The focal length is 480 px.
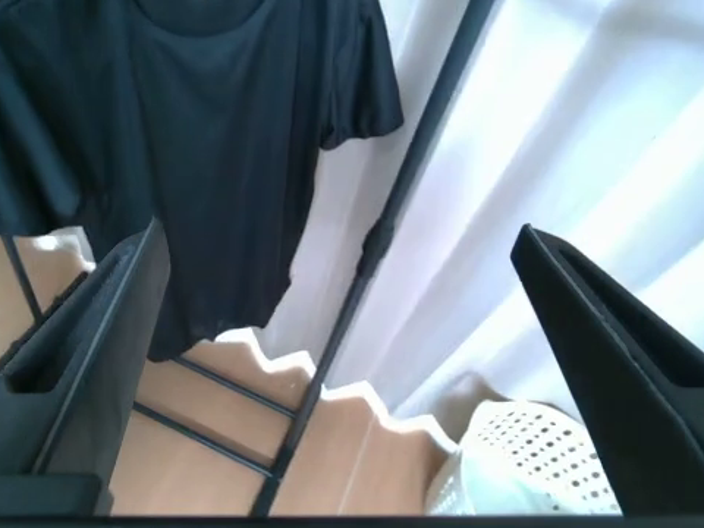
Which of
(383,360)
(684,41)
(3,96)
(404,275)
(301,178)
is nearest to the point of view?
(3,96)

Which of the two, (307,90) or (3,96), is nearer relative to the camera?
(3,96)

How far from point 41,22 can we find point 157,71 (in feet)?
0.379

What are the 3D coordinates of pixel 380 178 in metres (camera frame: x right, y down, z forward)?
(0.045, -0.147, 0.813)

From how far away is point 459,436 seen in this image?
1267 mm

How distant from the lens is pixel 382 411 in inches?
51.43

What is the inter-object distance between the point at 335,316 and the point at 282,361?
0.300 meters

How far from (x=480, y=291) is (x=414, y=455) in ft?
2.022

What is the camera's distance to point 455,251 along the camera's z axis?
890 millimetres

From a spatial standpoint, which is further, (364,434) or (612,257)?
(364,434)

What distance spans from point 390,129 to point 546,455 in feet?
3.001

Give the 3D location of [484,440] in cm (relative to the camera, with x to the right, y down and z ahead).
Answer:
(31.9, 43.2, 117.9)

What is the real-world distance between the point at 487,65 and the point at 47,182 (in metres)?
0.519

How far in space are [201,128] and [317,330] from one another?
0.753m

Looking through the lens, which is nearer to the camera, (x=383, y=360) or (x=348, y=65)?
(x=348, y=65)

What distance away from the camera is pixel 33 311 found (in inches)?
44.44

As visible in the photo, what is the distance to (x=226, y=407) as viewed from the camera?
3.970 ft

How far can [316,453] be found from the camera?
3.929 feet

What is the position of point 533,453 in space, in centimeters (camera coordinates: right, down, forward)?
(43.7, 46.3, 118.6)

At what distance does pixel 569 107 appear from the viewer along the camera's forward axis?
2.008 feet

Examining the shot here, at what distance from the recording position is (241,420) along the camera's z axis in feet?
3.931

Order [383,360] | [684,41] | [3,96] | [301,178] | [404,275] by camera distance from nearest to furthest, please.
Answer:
1. [3,96]
2. [684,41]
3. [301,178]
4. [404,275]
5. [383,360]

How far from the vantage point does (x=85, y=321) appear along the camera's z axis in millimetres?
91
